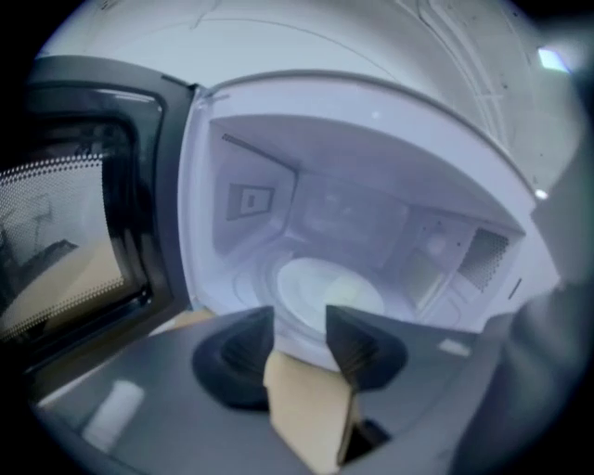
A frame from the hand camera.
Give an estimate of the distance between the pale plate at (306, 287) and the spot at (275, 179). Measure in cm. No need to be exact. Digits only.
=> 21
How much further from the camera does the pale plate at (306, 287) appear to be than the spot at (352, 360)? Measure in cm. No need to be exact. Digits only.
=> 10
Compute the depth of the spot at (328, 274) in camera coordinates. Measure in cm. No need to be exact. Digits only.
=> 20
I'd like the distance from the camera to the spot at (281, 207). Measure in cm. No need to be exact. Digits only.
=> 33
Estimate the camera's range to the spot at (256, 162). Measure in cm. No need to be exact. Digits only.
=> 18
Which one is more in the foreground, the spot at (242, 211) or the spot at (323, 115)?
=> spot at (323, 115)
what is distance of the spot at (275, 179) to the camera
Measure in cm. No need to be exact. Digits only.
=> 27
